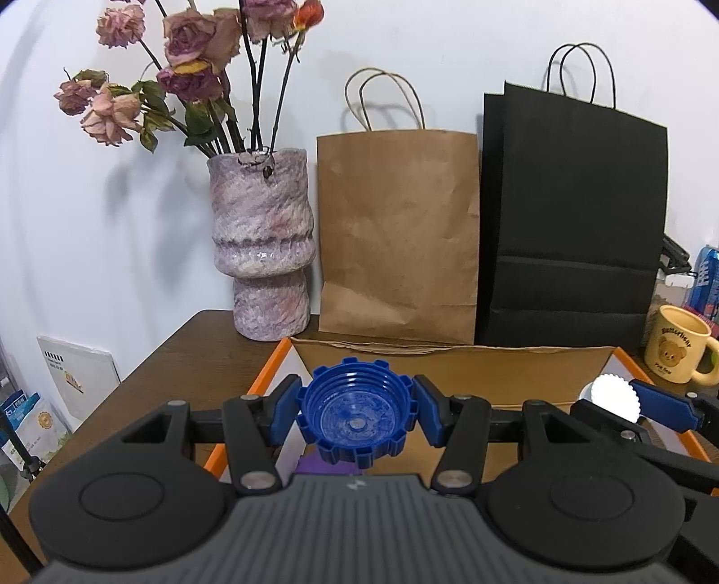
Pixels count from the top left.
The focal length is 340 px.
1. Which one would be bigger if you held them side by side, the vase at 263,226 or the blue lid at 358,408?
the vase
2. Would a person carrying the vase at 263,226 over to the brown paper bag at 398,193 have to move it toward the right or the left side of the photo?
right
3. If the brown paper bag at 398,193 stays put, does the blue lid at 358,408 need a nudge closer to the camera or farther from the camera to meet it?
farther
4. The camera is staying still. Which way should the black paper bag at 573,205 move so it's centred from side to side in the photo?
left
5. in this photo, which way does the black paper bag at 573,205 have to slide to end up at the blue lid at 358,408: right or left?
left
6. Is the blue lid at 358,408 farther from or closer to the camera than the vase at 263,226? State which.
closer
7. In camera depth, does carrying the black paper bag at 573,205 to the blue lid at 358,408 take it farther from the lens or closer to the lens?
closer
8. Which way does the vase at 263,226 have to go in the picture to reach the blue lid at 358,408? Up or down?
down
